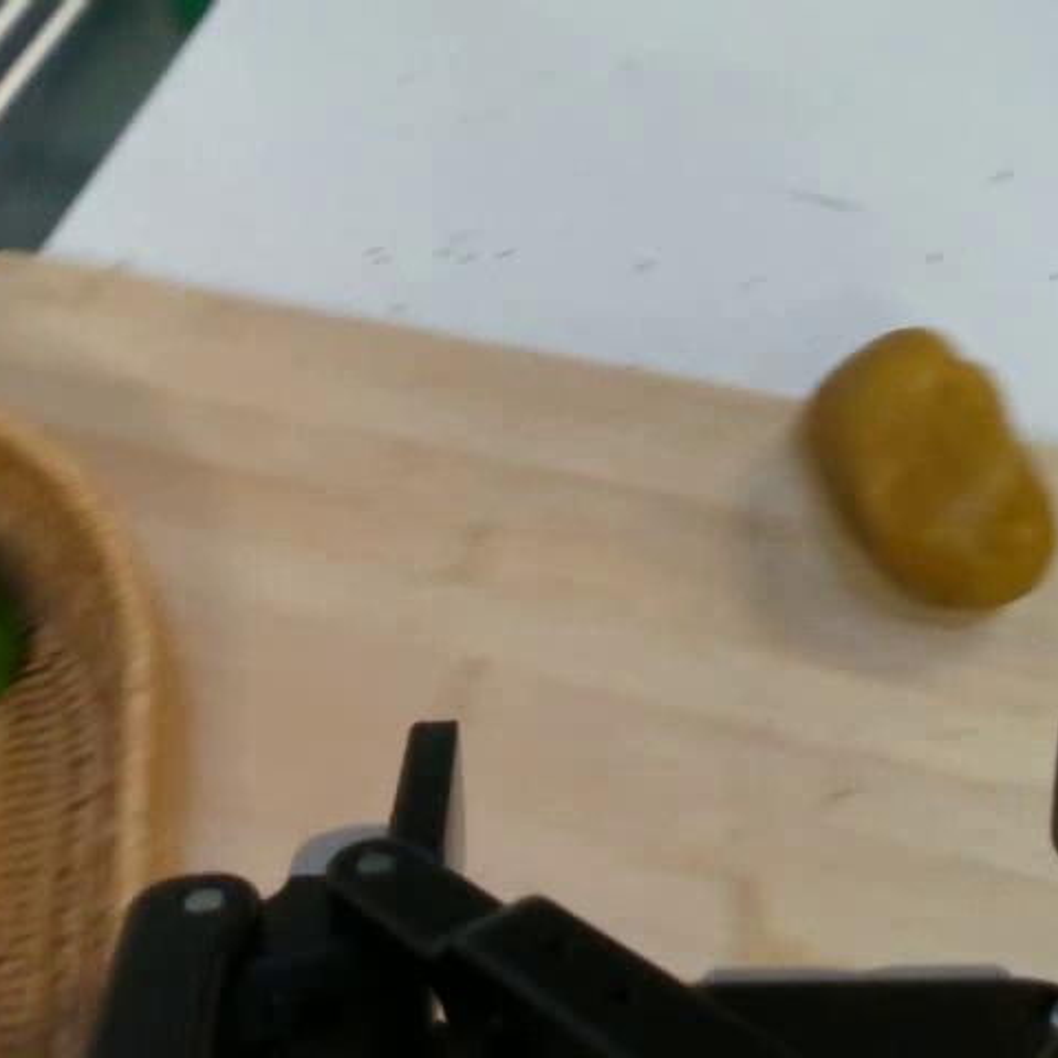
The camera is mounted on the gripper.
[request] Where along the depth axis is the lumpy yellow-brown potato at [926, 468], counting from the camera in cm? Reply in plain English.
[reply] Somewhere near 40.3 cm.
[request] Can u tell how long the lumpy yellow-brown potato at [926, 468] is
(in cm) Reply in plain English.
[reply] Somewhere around 9.0 cm.
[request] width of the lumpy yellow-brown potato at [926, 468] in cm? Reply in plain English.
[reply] Looks like 5.5 cm.
